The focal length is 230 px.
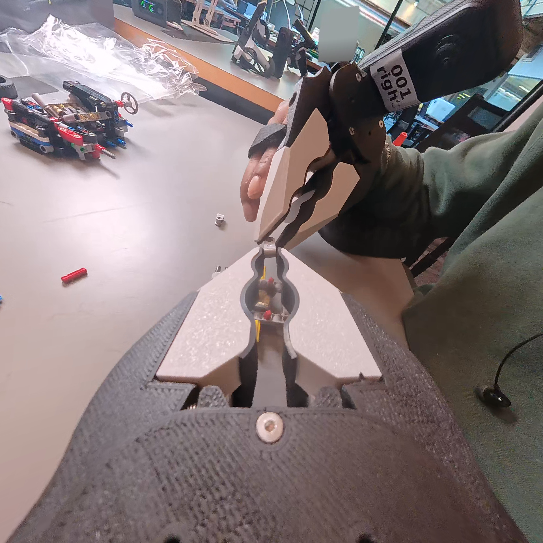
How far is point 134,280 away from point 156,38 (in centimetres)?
61.1

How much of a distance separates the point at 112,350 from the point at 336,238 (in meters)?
0.273

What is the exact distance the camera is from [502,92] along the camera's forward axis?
13.879 feet

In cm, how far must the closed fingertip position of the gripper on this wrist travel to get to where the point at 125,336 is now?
11.6

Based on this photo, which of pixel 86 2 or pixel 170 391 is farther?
pixel 86 2

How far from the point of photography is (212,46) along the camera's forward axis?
689 mm

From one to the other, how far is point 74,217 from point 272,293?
0.623 feet

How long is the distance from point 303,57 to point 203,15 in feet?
1.572

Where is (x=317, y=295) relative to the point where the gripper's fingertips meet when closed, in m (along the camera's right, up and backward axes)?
(0.019, -0.025, 0.058)

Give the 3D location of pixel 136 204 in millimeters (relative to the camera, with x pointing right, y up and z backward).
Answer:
(-142, 70, -239)

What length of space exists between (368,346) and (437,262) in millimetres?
2093

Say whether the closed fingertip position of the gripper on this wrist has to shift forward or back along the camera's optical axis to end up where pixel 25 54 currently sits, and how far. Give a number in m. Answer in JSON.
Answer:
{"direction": "forward", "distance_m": 0.175}

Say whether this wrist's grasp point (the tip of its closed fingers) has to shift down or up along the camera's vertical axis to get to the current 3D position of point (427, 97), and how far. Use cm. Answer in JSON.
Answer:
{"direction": "up", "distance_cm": 10.9}

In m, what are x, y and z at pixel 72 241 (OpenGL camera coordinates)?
(-0.163, 0.025, -0.187)

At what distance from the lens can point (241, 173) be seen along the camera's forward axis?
365 mm

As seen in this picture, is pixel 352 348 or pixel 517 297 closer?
pixel 352 348

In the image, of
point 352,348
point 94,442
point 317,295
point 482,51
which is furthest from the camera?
point 482,51

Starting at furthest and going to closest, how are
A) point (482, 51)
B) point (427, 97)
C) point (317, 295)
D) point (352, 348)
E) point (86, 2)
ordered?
point (86, 2), point (427, 97), point (482, 51), point (317, 295), point (352, 348)

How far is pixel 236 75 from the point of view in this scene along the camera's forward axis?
1.748ft

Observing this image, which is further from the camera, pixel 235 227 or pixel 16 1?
pixel 16 1

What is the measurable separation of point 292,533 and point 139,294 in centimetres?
17.8

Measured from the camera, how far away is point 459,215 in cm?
32.4

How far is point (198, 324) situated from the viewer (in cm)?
8.1

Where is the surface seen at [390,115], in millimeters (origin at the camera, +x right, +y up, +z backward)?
(2540, 3346, -4878)

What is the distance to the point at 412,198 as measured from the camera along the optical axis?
342mm

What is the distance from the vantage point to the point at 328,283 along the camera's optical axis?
0.101 meters

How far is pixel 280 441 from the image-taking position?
0.158 feet
